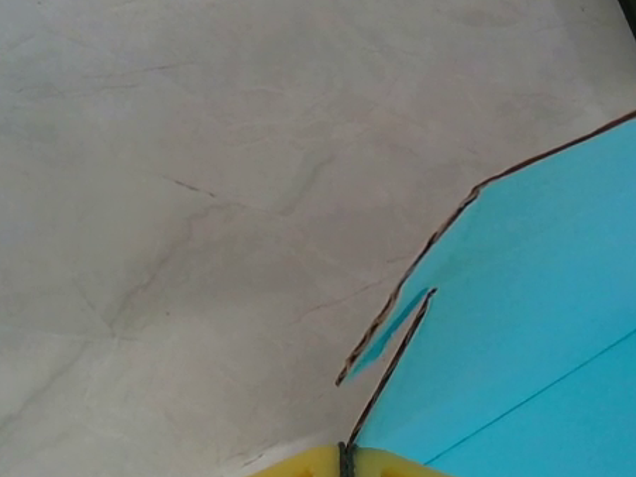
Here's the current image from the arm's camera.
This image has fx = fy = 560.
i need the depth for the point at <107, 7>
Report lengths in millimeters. It's roughly 258 mm from the lens.
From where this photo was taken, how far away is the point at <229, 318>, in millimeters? That's 225 mm.
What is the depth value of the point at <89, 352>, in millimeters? Close to 208 mm.
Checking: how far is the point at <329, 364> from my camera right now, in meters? The point at <329, 364> sits about 0.228 m away.
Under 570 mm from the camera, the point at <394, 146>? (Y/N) Y
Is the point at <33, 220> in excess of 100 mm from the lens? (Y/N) Y
